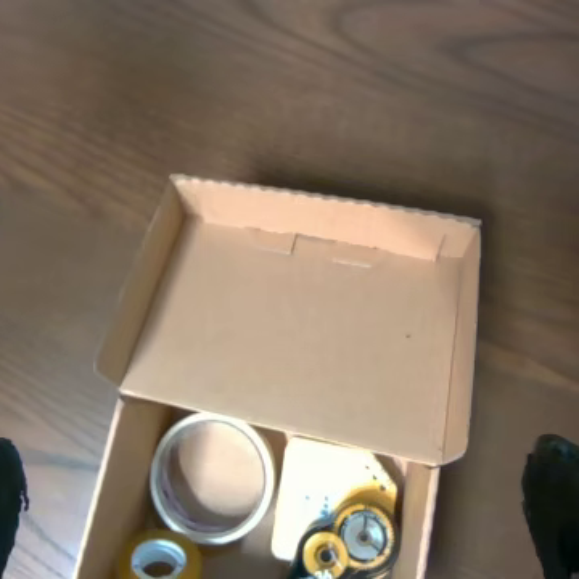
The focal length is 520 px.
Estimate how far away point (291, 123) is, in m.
0.446
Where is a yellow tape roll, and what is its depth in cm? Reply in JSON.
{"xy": [161, 554], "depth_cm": 34.5}
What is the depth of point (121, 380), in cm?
32.0
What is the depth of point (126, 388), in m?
0.319
